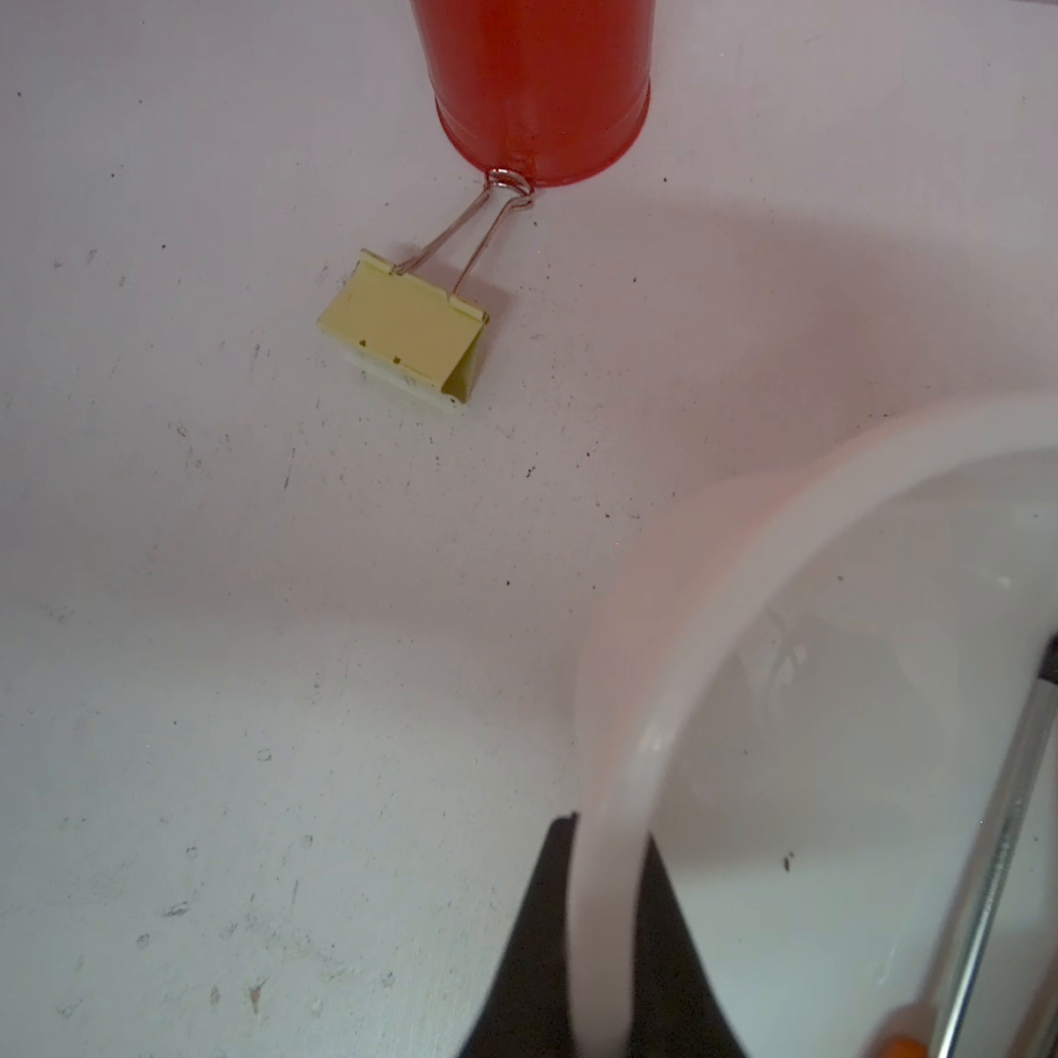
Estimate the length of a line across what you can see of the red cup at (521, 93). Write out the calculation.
Physical size ≈ 8.3 cm
Edges: (435, 93), (648, 93)
Apparent size = 648 - 435 = 213 px
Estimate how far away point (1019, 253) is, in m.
0.237
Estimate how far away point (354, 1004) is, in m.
0.177
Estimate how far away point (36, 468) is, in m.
0.216
